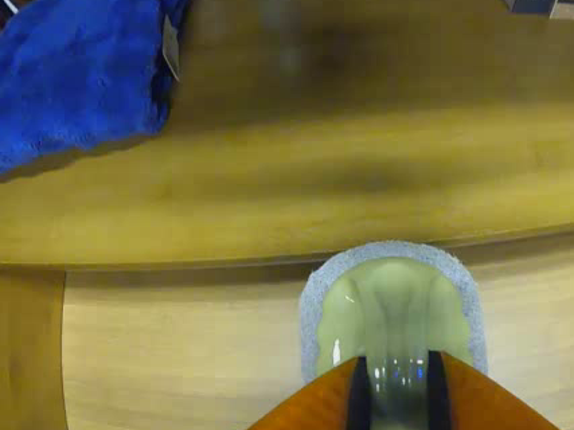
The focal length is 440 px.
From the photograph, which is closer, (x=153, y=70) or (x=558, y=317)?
(x=153, y=70)

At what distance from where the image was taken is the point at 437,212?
0.700 ft

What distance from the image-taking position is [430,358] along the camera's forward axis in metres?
0.133

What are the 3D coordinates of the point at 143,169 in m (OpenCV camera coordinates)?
(-0.090, -0.030, 0.261)

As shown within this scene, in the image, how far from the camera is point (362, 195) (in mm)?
227

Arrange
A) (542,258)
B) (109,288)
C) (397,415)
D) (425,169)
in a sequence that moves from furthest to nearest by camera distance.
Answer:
(109,288), (542,258), (425,169), (397,415)

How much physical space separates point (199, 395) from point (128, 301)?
4.22 inches

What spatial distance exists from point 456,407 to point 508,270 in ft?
0.801

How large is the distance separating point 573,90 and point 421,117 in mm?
111

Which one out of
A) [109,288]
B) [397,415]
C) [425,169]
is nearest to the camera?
[397,415]

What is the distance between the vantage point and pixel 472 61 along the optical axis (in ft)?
0.855

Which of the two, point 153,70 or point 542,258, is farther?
point 542,258

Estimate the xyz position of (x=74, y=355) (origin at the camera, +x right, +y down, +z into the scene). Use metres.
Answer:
(-0.194, 0.139, 0.336)

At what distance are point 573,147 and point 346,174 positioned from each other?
0.137 metres

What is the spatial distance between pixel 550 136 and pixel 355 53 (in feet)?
0.478

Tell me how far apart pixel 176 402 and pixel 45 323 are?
13.5 centimetres

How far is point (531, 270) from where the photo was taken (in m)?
0.303

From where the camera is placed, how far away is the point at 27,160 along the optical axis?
0.251 meters

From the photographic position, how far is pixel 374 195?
22.5cm

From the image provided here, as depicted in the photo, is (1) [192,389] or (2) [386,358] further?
(1) [192,389]

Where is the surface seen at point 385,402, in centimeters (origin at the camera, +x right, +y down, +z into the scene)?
(2.8, 7.1, 13.0)

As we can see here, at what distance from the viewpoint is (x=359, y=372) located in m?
0.130

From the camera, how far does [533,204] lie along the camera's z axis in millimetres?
204
